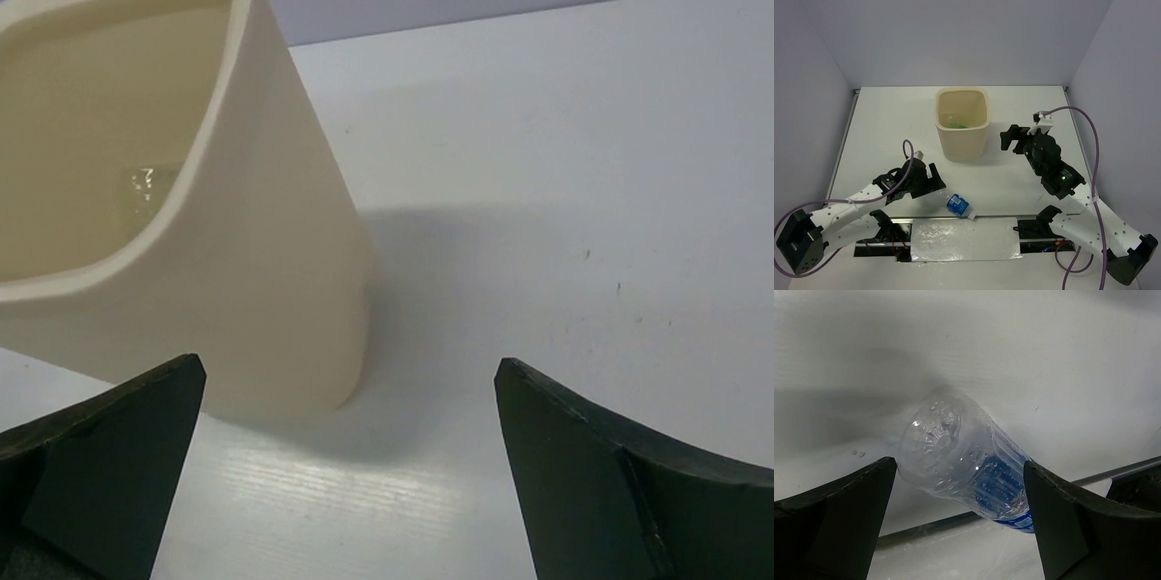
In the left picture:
[INFO] the bin seen at (x=265, y=256) forward separation from the gripper tips along the gripper's axis: 103 mm.
[INFO] sideways offset of the bin seen at (x=265, y=256) from fingertips: Left 46 mm.
